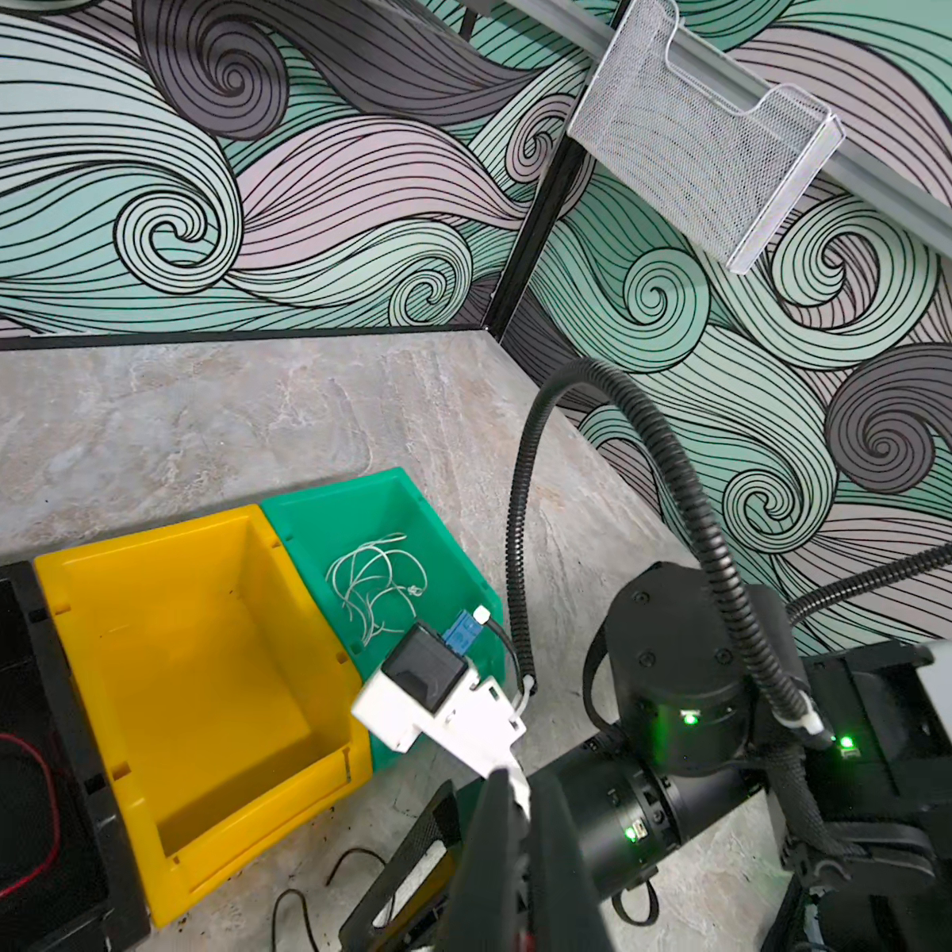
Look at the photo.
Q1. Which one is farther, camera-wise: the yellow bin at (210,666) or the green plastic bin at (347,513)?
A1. The green plastic bin is the farther one.

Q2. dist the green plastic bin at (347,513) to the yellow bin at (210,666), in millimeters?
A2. About 137 mm, straight-line.

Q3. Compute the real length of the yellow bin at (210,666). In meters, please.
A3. It measures roughly 0.182 m.

